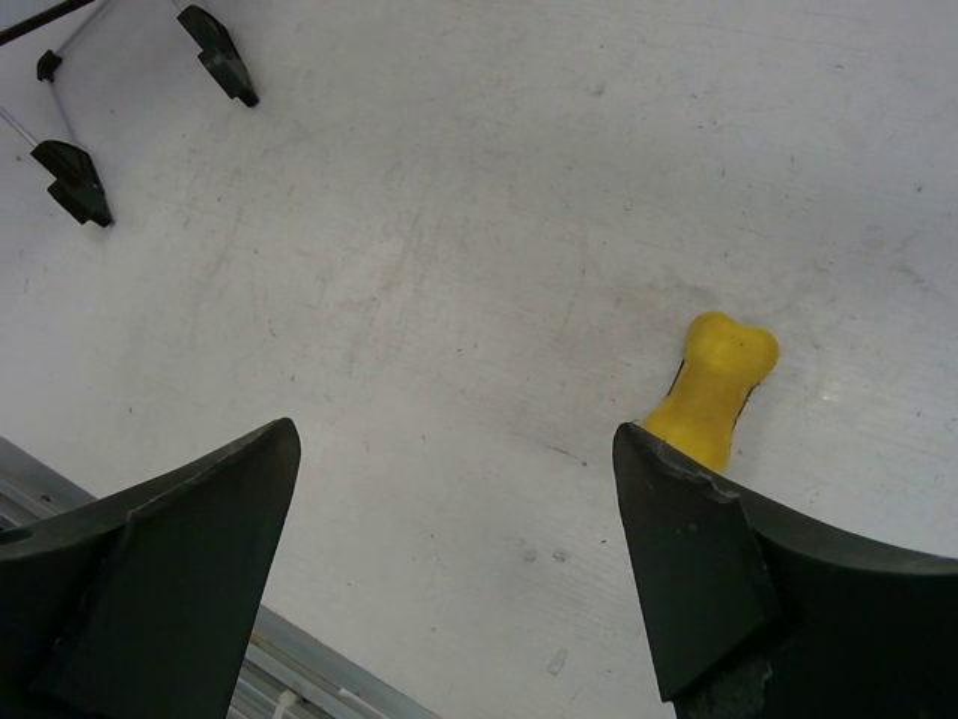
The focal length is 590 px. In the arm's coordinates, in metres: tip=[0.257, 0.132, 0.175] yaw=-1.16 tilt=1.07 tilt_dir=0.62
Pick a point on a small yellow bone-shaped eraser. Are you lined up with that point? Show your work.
Small yellow bone-shaped eraser: pixel (729, 355)
Going straight down, the gripper lands at: (577, 444)
Error right in the picture ≈ 0.073 m
Error up in the picture ≈ 0.039 m
Picture right, in the arm's axes = (cos(yaw), sin(yaw)) = (cos(-1.16), sin(-1.16)) = (0.399, -0.917)
Picture up, in the arm's axes = (-sin(yaw), cos(yaw)) = (0.917, 0.399)
Move = error right * picture right + error up * picture up = 0.073 * (0.399, -0.917) + 0.039 * (0.917, 0.399) = (0.065, -0.051) m
Target = tip + move = (0.257, 0.132) + (0.065, -0.051) = (0.322, 0.081) m
Distance to move = sqrt(0.065^2 + (-0.051)^2) = 0.083 m
Lined up (within 0.02 m)? 0.083 >= 0.02, so no
